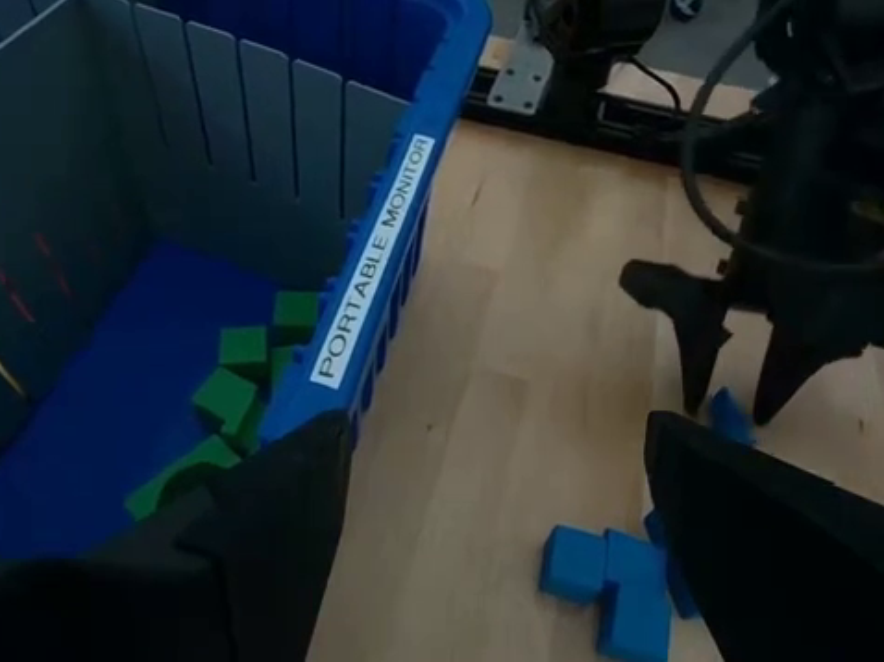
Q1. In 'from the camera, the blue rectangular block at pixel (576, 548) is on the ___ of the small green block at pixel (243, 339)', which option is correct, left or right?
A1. right

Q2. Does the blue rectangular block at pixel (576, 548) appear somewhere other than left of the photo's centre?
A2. yes

